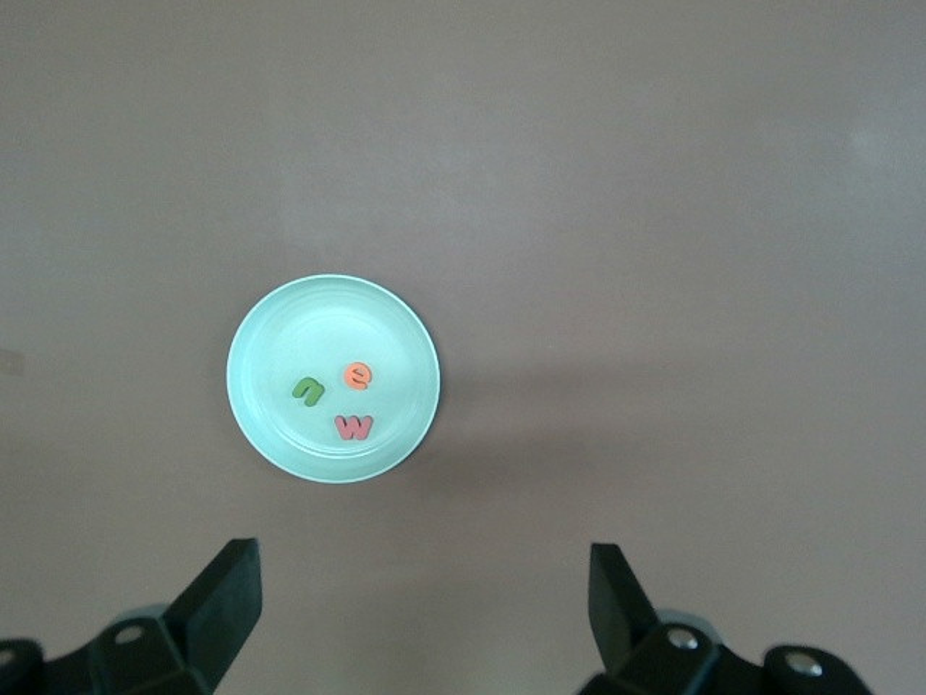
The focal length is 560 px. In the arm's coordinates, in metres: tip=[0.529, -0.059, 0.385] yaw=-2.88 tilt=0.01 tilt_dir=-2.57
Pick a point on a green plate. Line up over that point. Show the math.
Green plate: pixel (268, 364)
Spot straight below the gripper: (446, 367)
Gap right in the image ≈ -0.170 m
Gap up in the image ≈ 0.005 m
Image right, in the arm's axes = (cos(yaw), sin(yaw)) = (cos(-2.88), sin(-2.88)) = (-0.966, -0.259)
Image up, in the arm's axes = (-sin(yaw), cos(yaw)) = (0.259, -0.966)
Move = gap right × image right + gap up × image up = -0.170 × (-0.966, -0.259) + 0.005 × (0.259, -0.966) = (0.166, 0.039) m
New position = tip + move = (0.529, -0.059) + (0.166, 0.039) = (0.695, -0.020) m
Distance to move = √(0.166² + 0.039²) = 0.171 m
Lined up already (within 0.02 m)? 0.171 ≥ 0.02, so no
